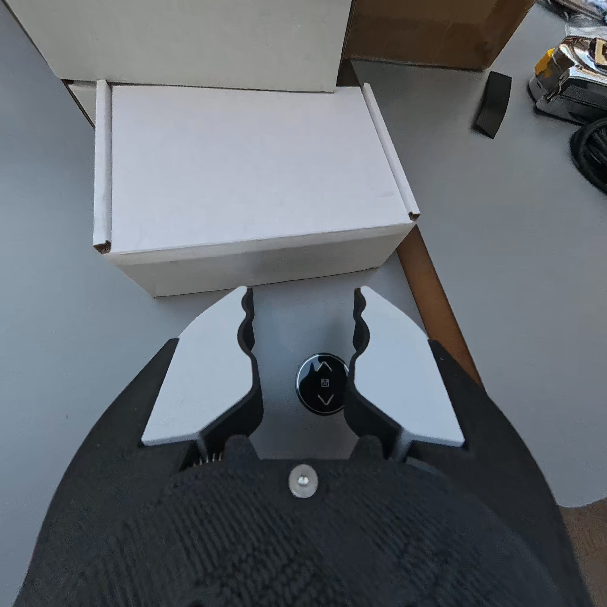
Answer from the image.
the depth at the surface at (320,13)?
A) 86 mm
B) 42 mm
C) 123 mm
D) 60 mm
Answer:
C
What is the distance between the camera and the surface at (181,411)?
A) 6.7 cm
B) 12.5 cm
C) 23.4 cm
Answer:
A
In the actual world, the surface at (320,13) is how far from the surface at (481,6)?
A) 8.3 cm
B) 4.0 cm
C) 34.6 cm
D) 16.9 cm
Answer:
D
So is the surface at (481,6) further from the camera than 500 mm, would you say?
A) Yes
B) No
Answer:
B
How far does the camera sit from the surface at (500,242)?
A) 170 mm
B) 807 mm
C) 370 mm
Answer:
A
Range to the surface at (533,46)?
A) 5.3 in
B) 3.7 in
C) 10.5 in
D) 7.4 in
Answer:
C
